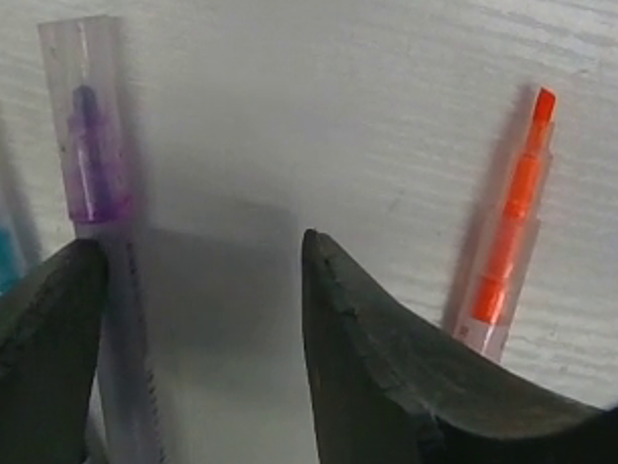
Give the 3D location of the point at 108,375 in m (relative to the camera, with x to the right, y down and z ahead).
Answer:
(-0.039, 0.028, 0.157)

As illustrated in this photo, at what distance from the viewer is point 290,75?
152mm

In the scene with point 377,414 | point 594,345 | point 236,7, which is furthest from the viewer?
point 594,345

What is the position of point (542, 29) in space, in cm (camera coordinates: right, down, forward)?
(4.4, -3.9, 15.3)

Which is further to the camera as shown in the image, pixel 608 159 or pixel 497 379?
pixel 608 159

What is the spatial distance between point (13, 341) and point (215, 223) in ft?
0.23

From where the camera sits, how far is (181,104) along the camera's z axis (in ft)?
0.50

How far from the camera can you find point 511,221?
16.0cm

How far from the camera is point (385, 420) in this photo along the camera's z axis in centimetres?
7.1

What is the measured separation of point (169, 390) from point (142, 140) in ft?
0.17

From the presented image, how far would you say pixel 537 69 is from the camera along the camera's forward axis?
155mm

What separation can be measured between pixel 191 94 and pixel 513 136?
0.06 m

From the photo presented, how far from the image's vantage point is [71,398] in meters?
0.11

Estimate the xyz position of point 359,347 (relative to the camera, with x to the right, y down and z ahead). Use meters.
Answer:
(0.006, 0.013, 0.097)

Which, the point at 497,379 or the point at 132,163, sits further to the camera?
the point at 132,163

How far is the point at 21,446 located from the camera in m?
0.08

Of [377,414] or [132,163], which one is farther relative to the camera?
[132,163]

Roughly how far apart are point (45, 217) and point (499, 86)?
0.09m

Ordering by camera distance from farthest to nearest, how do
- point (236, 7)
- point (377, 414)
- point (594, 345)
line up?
point (594, 345) → point (236, 7) → point (377, 414)

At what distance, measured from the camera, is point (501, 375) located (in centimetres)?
8.7

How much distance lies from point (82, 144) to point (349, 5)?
5.7 cm

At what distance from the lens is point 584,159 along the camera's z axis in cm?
16.1

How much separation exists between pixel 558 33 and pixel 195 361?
0.316ft
